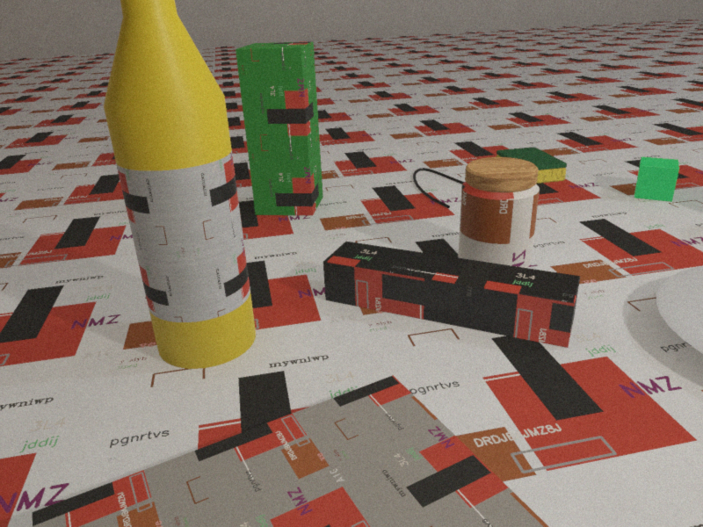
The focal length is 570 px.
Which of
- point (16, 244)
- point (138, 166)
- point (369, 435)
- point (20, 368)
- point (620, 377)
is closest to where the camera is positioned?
point (369, 435)

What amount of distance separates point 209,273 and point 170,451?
0.117 meters

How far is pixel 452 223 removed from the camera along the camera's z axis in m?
0.653

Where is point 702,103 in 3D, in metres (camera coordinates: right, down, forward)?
(0.742, -0.339, 1.203)

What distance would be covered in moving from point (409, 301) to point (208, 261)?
168 millimetres

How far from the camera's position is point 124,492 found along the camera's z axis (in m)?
0.287

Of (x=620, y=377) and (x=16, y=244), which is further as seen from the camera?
(x=16, y=244)

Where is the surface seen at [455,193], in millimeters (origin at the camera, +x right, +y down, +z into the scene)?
(136, -91, 745)

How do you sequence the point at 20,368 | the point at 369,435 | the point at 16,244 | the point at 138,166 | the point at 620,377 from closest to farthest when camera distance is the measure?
the point at 369,435 → the point at 138,166 → the point at 620,377 → the point at 20,368 → the point at 16,244

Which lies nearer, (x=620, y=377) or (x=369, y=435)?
(x=369, y=435)

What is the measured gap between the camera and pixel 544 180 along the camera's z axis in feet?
2.520

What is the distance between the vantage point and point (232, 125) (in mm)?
1187

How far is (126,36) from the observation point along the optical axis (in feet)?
1.109

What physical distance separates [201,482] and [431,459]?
0.119 m

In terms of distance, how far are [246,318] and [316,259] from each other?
16.3 cm

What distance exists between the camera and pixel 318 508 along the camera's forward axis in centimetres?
27.3

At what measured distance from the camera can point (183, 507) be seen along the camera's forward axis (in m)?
0.277

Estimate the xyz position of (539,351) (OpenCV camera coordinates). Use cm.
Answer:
(13.9, 6.5, 42.1)

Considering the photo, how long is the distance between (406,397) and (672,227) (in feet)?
1.423

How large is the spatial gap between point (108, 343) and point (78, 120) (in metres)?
1.021

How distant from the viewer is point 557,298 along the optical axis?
41.3 cm

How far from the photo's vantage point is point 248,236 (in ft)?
2.103

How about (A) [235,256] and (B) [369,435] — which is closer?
(B) [369,435]
